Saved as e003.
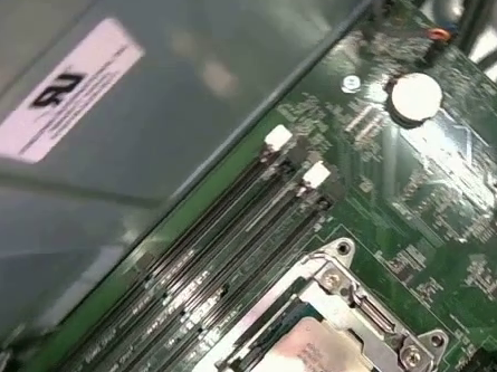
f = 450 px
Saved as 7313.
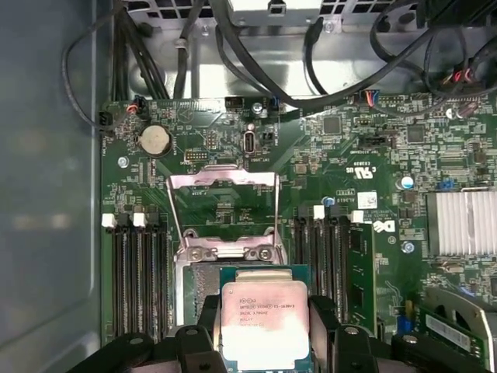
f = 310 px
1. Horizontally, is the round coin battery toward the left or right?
left
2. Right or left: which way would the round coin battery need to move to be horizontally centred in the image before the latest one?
left
